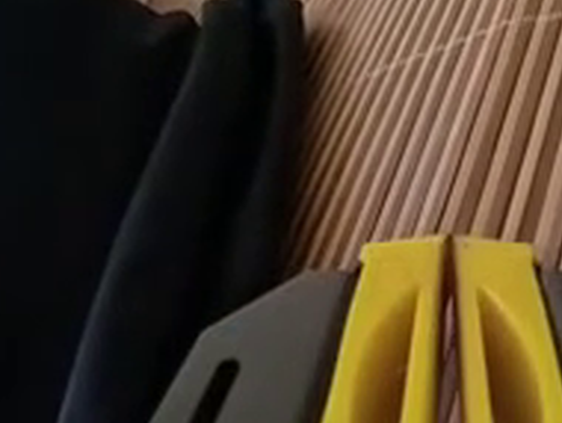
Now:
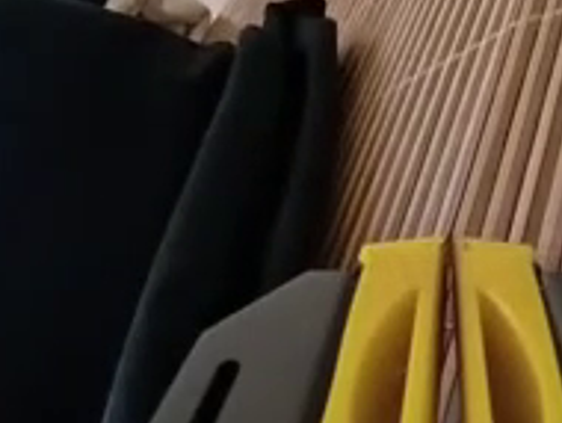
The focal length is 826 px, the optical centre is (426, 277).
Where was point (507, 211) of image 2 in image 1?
[498, 209]
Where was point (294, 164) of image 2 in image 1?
[261, 143]
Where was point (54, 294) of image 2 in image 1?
out of view
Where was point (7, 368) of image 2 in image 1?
out of view
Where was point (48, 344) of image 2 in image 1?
out of view
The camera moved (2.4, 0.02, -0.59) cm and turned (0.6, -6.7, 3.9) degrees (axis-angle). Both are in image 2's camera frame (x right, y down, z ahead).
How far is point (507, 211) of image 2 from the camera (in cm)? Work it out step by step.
Match in image 1: (498, 209)
Lens distortion: small
With the camera's turn undone = (498, 209) rotated by (-0.6, 6.7, -3.9) degrees = (592, 208)
Disparity in x = 592 − 507 = 85 px
Pixels from centre = 592 − 426 = 166 px
Depth = (focal length × move right − pixels from centre × move ahead) ÷ disparity = (826 × 2.4 − 166 × (-0.59)) ÷ 85 = (1982.4 − (-97.94)) ÷ 85 = 2080.34 ÷ 85 = 24.5 cm
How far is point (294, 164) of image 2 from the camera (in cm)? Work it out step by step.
Match in image 1: (261, 143)
Lens distortion: small
With the camera's turn undone = (261, 143) rotated by (-0.6, 6.7, -3.9) degrees = (351, 162)
Disparity in x = 351 − 294 = 57 px
Pixels from centre = 351 − 426 = -75 px
Depth = (focal length × move right − pixels from centre × move ahead) ÷ disparity = (826 × 2.4 − (-75) × (-0.59)) ÷ 57 = (1982.4 − 44.25) ÷ 57 = 1938.15 ÷ 57 = 34.0 cm
